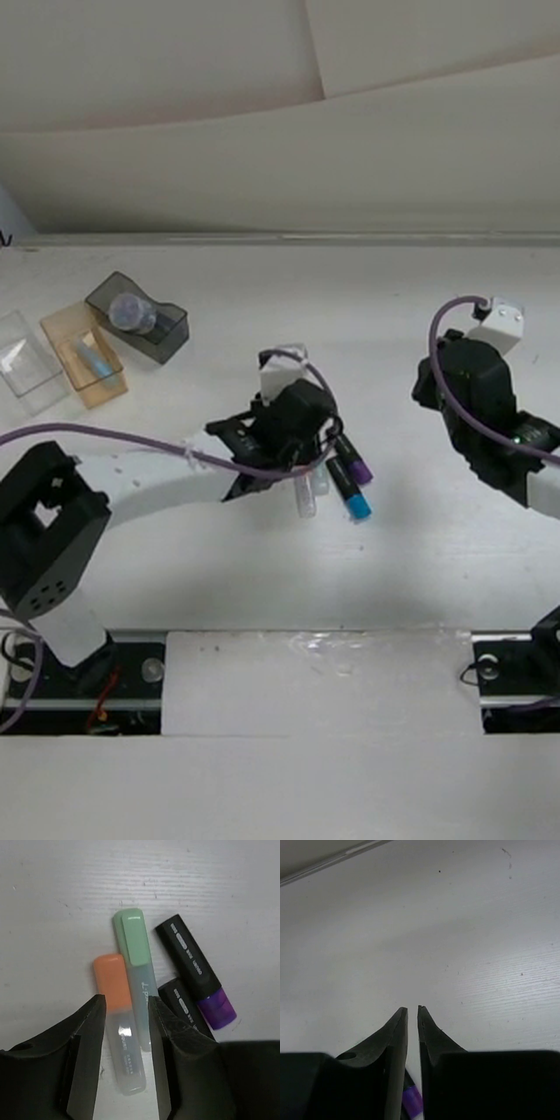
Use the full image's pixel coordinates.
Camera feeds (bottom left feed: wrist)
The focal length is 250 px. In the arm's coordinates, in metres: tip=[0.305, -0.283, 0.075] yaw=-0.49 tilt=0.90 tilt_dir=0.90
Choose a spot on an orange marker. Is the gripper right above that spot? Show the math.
Orange marker: at (112, 982)
Where the gripper would land: (115, 993)
Error right in the image ≈ -0.002 m
Error up in the image ≈ 0.008 m
Image right, in the arm's axes = (cos(yaw), sin(yaw)) = (cos(-0.49), sin(-0.49)) = (0.882, -0.471)
Image up, in the arm's axes = (-sin(yaw), cos(yaw)) = (0.471, 0.882)
Move = error right * image right + error up * image up = -0.002 * (0.882, -0.471) + 0.008 * (0.471, 0.882) = (0.002, 0.008) m
New position = tip + move = (0.305, -0.283) + (0.002, 0.008) = (0.307, -0.275) m
Length of the move = sqrt(0.002^2 + 0.008^2) = 0.008 m
Lined up (within 0.02 m)? 0.008 < 0.02, so yes
